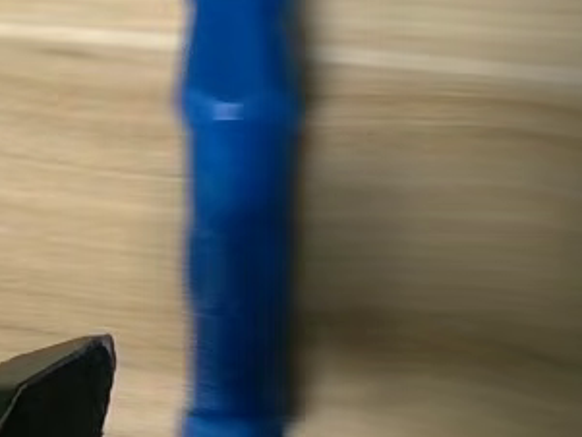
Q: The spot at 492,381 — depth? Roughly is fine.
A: Approx. 13 centimeters
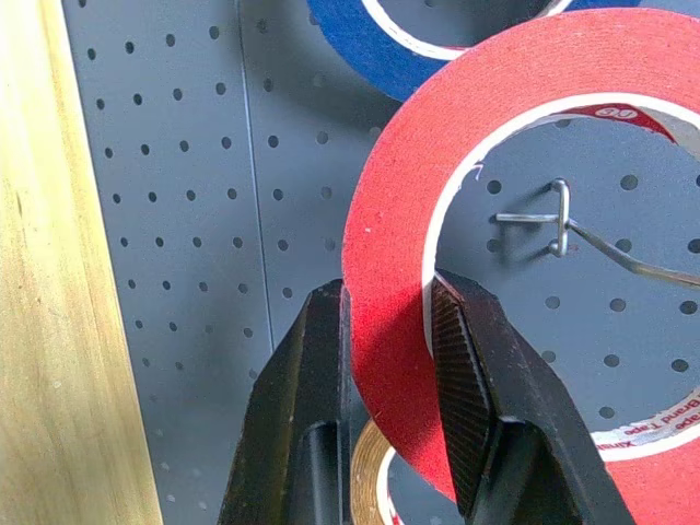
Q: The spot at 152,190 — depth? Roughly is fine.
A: Approx. 23 centimeters
